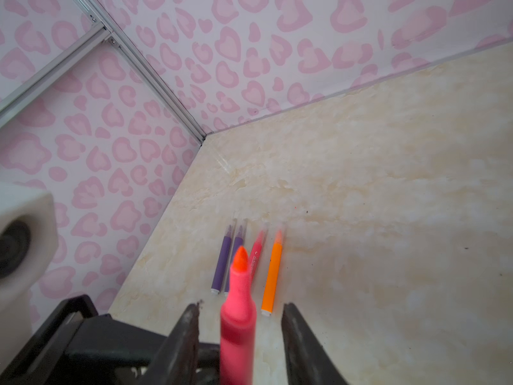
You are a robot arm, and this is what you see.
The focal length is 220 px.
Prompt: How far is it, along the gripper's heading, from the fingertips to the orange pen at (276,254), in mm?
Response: 196 millimeters

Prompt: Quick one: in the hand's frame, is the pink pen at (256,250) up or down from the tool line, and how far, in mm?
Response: Down by 155 millimeters

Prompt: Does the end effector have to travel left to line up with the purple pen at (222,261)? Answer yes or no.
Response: Yes

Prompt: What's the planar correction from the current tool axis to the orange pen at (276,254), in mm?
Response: Right by 61 millimeters; down by 142 millimeters

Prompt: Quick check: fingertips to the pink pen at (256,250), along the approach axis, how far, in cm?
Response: 22.0 centimeters

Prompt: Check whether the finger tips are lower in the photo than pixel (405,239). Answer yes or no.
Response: Yes

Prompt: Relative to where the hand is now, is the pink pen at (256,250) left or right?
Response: Right

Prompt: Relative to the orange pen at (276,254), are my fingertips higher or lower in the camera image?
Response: Lower

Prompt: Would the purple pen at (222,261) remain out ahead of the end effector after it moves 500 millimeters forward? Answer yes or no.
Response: No

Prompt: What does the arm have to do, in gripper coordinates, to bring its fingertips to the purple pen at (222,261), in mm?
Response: Left by 26 millimeters; down by 189 millimeters; forward by 234 millimeters

